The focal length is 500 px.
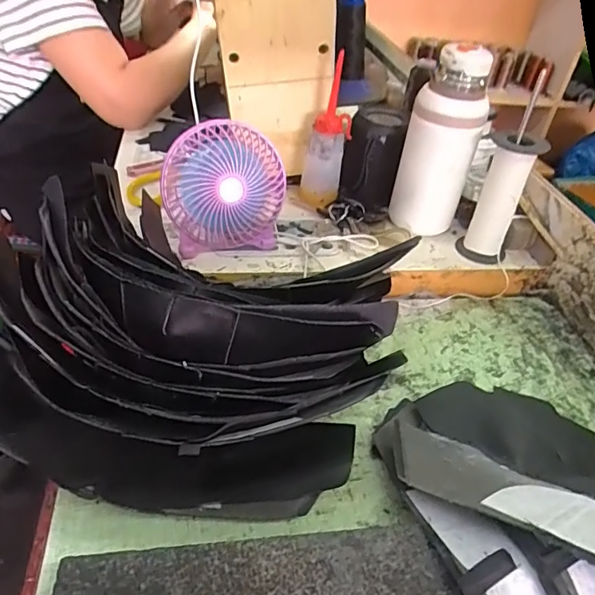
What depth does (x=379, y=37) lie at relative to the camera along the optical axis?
104.1cm

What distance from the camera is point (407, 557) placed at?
32.3cm

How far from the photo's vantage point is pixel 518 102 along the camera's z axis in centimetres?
190.7

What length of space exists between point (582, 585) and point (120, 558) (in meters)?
0.269

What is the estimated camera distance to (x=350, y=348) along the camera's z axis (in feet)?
1.279

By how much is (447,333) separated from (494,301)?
9.4 cm

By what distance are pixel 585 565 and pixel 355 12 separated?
2.051 feet

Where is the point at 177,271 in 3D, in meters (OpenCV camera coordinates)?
(-0.097, -0.021, 0.406)

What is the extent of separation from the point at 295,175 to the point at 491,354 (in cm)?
35.3

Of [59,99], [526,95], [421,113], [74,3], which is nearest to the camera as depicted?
[421,113]

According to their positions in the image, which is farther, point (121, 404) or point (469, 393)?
point (469, 393)

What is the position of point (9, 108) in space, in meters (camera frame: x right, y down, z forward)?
(-0.478, -0.315, 0.833)

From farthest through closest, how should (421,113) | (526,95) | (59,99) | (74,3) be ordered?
(526,95) > (59,99) > (74,3) > (421,113)

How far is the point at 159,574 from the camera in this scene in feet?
0.989

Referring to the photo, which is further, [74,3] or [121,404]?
[74,3]

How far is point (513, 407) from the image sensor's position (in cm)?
45.6

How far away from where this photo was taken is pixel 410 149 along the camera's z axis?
1.947 ft

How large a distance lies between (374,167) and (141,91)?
406mm

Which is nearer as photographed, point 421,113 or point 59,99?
point 421,113

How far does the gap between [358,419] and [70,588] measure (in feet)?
0.813

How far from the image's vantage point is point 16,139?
0.878 m

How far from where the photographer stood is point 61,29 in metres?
0.736

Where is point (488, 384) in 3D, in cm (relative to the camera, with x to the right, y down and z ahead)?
(18.7, 8.5, 48.9)
